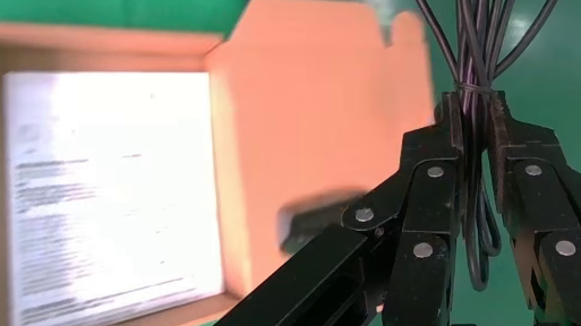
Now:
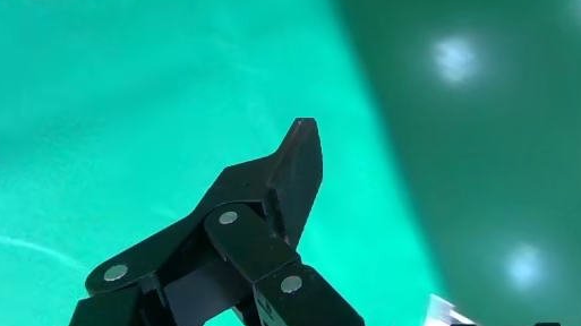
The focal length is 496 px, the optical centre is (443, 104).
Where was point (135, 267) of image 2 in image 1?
on the gripper
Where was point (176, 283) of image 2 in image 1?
on the gripper
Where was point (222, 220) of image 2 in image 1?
on the gripper
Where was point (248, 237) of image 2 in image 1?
on the gripper
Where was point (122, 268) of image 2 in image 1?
on the gripper
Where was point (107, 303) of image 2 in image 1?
on the gripper
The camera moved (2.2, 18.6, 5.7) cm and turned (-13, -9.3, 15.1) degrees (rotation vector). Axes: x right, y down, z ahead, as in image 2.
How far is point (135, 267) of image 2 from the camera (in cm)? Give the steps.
Match in image 1: it moves with the camera, so can't triangulate
Depth by eye ≈ 8.7 cm
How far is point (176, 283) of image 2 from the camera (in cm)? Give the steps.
Match in image 1: it moves with the camera, so can't triangulate
Depth by eye ≈ 8.9 cm
